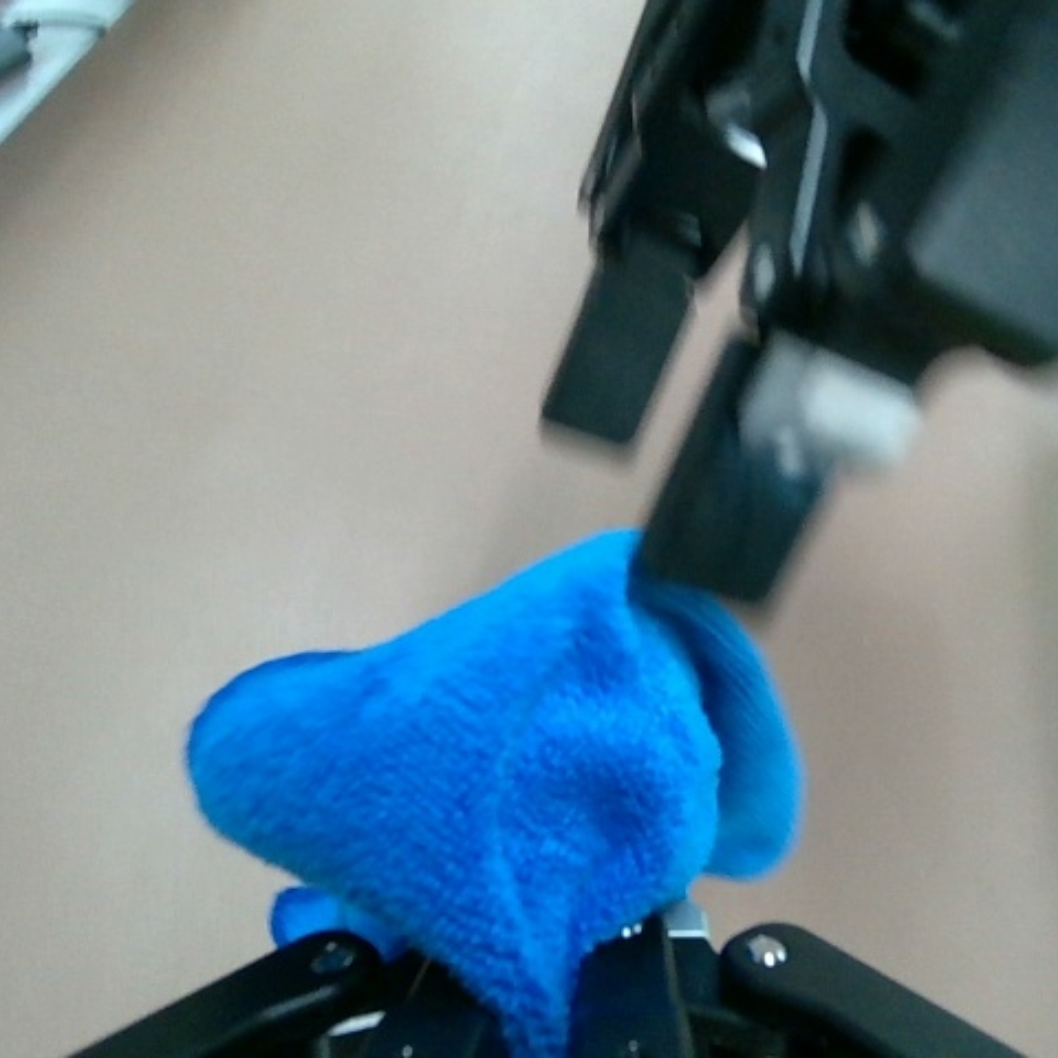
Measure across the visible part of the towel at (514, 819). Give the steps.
True size: about 4.9 cm
Opposite edges: (436, 617), (575, 977)
Size in pixels = sqrt((575 - 436)^2 + (977 - 617)^2) = 386 px
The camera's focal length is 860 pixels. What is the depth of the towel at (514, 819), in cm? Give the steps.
Depth = focal length * true size / size in pixels = 860 * 4.9 / 386 = 10.9 cm
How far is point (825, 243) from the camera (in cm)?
11.7
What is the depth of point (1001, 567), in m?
0.695
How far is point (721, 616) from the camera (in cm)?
13.0
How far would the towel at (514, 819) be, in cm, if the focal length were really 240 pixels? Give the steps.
Depth = focal length * true size / size in pixels = 240 * 4.9 / 386 = 3.0 cm
